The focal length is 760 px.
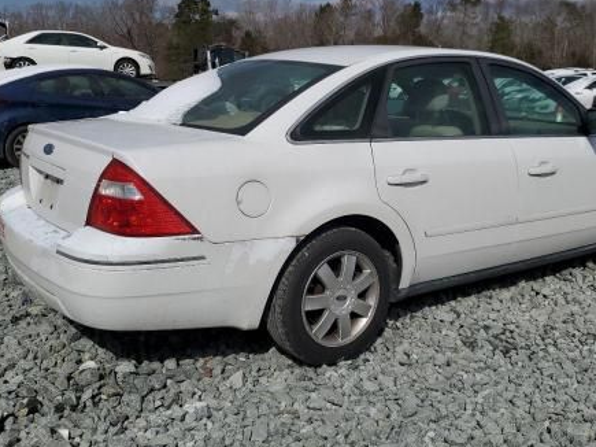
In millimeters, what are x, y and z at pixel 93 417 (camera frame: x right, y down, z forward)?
(-876, 834, 3365)

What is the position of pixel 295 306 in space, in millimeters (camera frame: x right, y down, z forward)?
(-11, 387, 3589)

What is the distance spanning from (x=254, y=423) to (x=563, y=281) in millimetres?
2810

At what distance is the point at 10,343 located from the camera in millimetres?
4088

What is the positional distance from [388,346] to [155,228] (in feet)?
4.90

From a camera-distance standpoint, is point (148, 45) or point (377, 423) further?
point (148, 45)

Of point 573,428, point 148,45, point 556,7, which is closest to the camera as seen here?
point 573,428

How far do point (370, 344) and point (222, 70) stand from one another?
1.90 m

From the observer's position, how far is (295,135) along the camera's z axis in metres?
3.63

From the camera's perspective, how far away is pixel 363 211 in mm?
3729

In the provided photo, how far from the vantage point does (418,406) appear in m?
3.42

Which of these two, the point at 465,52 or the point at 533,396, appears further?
the point at 465,52

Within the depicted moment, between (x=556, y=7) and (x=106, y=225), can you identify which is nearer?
(x=106, y=225)

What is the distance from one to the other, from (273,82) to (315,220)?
3.08ft

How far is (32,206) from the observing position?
4.01m

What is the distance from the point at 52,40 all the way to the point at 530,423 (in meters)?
19.8

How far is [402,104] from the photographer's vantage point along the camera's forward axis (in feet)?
13.4

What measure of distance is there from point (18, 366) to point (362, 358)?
169 centimetres

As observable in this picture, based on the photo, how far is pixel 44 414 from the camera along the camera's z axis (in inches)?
133

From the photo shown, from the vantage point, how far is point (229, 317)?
3518 mm

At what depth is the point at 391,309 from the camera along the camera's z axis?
461cm

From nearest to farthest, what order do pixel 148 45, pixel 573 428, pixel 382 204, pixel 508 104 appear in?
1. pixel 573 428
2. pixel 382 204
3. pixel 508 104
4. pixel 148 45

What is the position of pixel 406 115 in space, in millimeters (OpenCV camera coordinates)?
(582, -578, 4072)
